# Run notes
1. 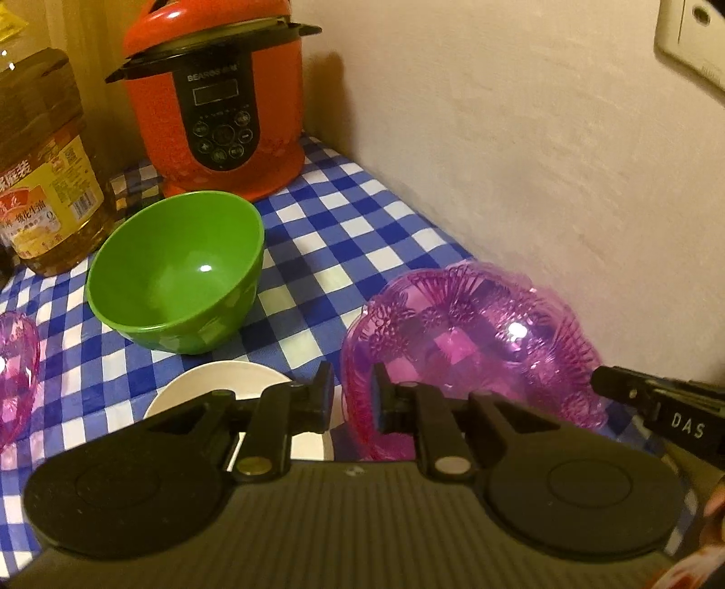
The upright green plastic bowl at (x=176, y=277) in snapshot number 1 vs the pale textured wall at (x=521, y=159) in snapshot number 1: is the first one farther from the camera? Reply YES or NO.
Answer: YES
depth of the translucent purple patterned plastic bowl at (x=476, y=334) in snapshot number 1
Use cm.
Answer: Looks like 24.7 centimetres.
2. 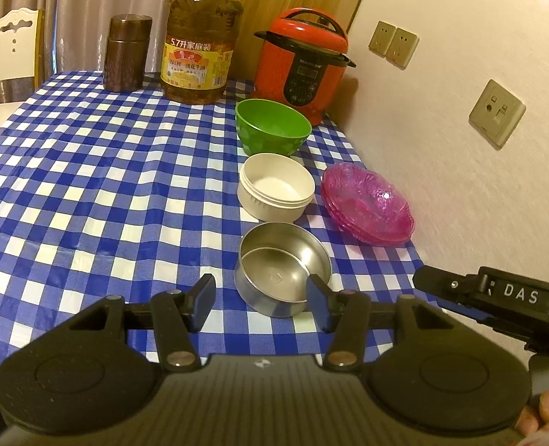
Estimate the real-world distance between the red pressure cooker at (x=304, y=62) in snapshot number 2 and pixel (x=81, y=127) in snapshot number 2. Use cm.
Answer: I'd say 48.8 centimetres.
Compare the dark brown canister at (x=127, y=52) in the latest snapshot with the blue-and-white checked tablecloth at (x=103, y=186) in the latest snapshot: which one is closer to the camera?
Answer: The blue-and-white checked tablecloth, I think.
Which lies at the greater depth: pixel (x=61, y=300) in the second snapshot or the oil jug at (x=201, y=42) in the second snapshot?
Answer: The oil jug at (x=201, y=42) in the second snapshot is more distant.
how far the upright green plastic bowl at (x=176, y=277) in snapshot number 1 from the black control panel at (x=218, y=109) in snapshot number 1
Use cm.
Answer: About 16.6 centimetres.
